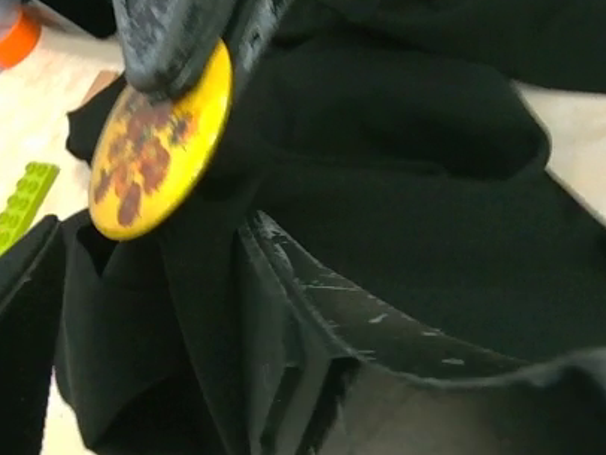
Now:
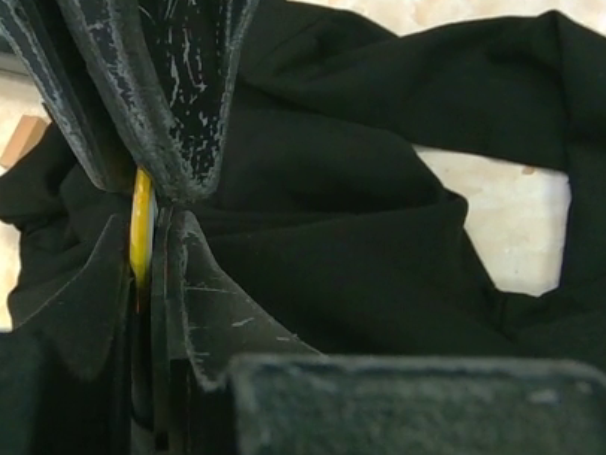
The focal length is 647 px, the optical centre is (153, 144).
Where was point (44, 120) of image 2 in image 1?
[118, 72]
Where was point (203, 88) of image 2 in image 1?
moved
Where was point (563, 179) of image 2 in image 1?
out of view
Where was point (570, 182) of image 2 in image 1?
out of view
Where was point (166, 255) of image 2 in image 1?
on the gripper
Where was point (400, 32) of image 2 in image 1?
out of view
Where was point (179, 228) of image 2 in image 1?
on the gripper
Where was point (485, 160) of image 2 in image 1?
out of view
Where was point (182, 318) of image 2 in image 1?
on the gripper
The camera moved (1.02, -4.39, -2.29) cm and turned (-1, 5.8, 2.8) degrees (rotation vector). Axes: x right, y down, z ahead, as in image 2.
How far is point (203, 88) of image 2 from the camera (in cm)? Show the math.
Match in image 1: it moved, so can't triangulate
Depth ≈ 11.0 cm
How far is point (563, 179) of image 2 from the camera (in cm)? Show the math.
Match in image 1: out of view, so can't triangulate
Depth ≈ 31.0 cm
